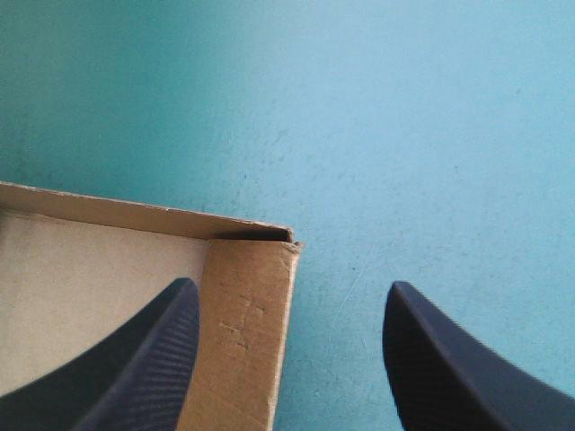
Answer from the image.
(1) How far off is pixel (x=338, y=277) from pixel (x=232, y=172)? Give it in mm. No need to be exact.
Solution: About 116 mm.
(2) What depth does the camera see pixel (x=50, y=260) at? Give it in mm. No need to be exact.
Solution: About 328 mm.
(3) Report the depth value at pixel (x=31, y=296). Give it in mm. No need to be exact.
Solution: About 322 mm.
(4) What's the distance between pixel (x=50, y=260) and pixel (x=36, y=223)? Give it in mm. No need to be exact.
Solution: About 30 mm.
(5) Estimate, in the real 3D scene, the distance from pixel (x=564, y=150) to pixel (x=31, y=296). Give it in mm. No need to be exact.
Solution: About 426 mm.
